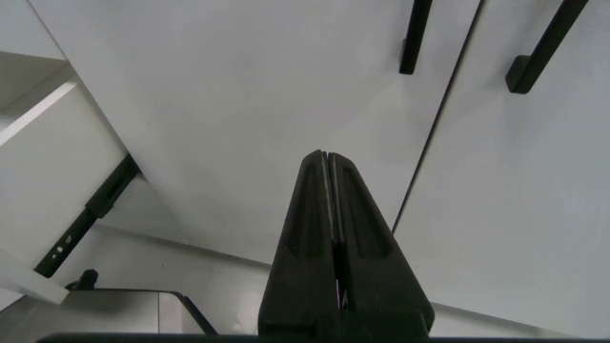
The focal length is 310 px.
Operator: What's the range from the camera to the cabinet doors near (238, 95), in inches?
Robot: Depth: 12.2 in.
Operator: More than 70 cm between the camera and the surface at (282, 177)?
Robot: No.
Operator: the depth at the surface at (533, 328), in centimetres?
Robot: 61.9 cm.
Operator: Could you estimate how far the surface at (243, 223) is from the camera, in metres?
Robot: Roughly 0.526 m from the viewpoint.
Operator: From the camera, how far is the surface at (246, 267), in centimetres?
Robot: Looks like 69.9 cm.
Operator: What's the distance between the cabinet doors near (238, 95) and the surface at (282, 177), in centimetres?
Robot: It comes to 13.0 cm.
